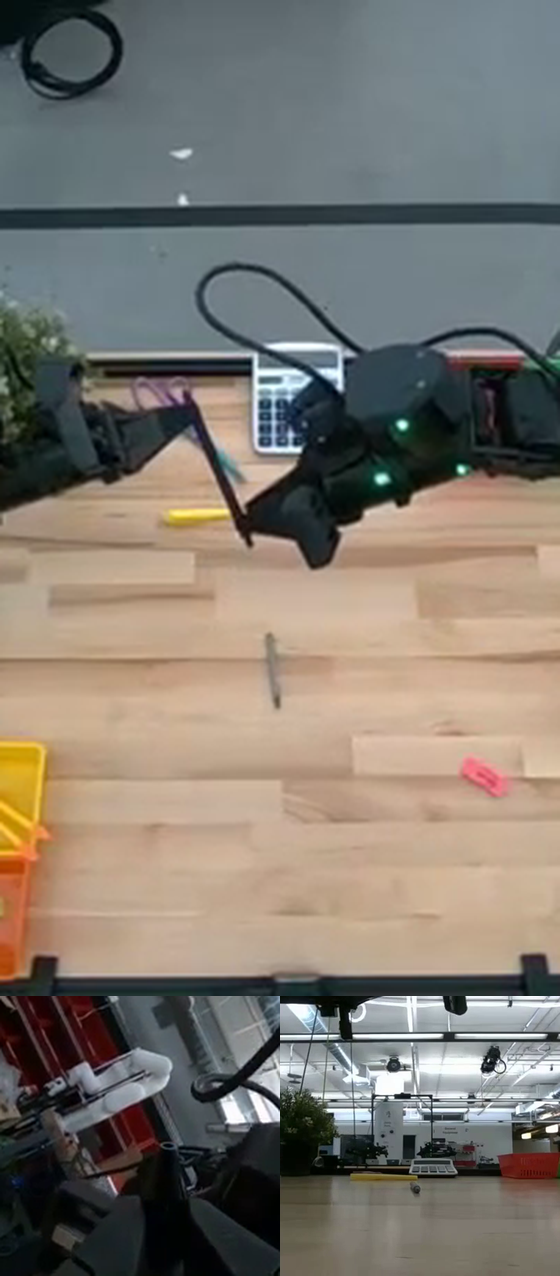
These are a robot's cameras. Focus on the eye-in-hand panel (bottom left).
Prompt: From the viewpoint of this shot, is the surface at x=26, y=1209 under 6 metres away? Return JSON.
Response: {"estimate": true}

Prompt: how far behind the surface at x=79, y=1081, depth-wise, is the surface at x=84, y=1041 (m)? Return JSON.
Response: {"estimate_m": 2.00}

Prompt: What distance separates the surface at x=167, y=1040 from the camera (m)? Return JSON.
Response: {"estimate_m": 4.69}

